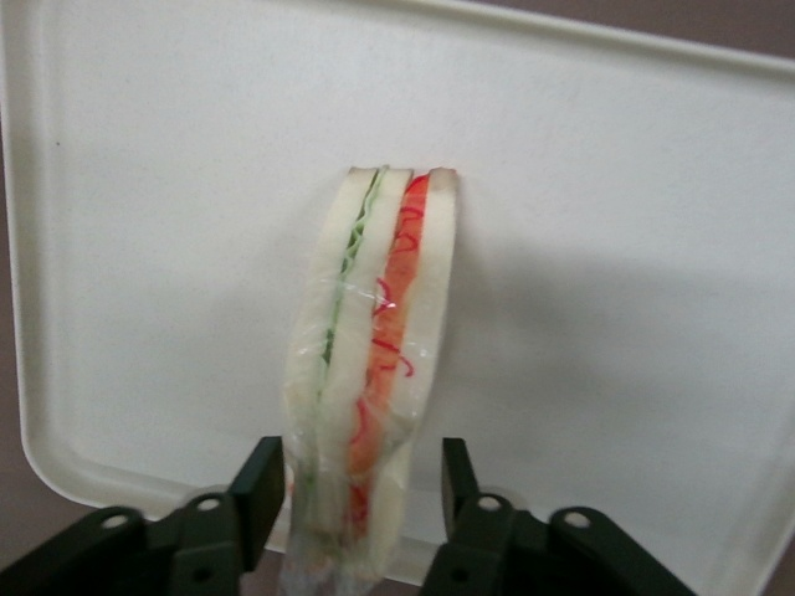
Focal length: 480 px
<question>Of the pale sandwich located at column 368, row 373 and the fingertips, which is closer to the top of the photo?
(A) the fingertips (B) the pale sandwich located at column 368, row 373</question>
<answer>B</answer>
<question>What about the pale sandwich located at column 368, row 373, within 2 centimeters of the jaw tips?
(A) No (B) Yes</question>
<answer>A</answer>
